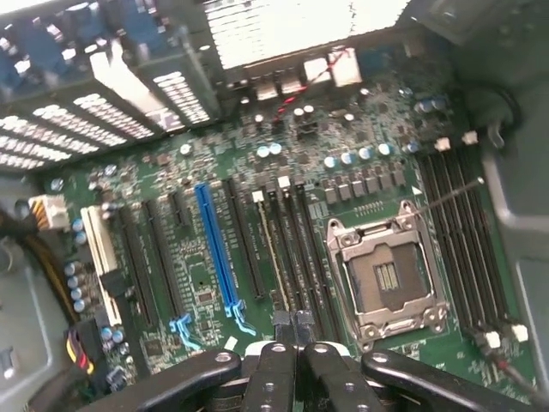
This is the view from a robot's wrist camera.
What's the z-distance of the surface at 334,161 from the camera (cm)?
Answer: about 24.6 centimeters
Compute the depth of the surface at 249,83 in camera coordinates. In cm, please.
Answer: about 23.7 centimeters
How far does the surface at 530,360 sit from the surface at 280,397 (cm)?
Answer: about 27.3 centimeters
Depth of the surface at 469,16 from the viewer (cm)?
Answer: about 18.0 centimeters
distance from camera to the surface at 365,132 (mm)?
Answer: about 254 millimeters
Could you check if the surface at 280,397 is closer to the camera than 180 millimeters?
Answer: yep
